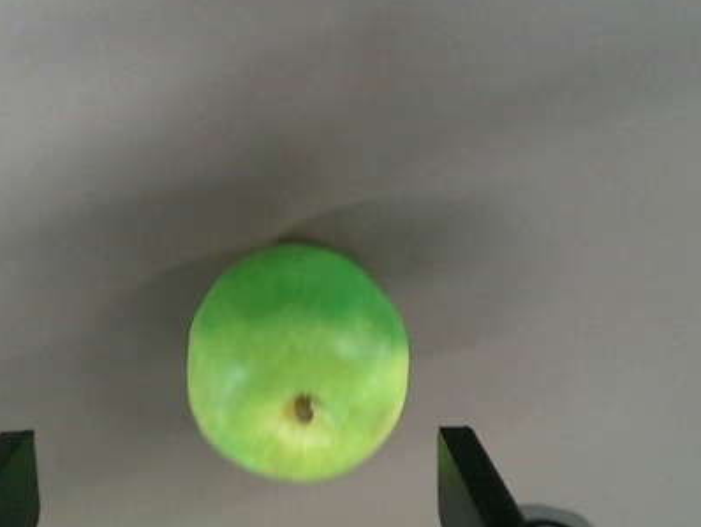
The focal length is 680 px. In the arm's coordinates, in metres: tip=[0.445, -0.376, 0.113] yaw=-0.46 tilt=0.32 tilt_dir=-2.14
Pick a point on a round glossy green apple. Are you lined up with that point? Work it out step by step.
Round glossy green apple: at (296, 341)
Going straight down, the gripper lands at: (262, 217)
Offset right in the image ≈ 0.014 m
Offset up in the image ≈ -0.014 m
Image right, in the arm's axes = (cos(yaw), sin(yaw)) = (cos(-0.46), sin(-0.46)) = (0.896, -0.444)
Image up, in the arm's axes = (-sin(yaw), cos(yaw)) = (0.444, 0.896)
Move = offset right × image right + offset up × image up = 0.014 × (0.896, -0.444) + (-0.014) × (0.444, 0.896) = (0.006, -0.019) m
Goal = tip + move = (0.445, -0.376) + (0.006, -0.019) = (0.451, -0.395) m
Length of the move = √(0.006² + (-0.019)²) = 0.01992 m
Lined up (within 0.02 m)? 0.01992 < 0.02, so yes
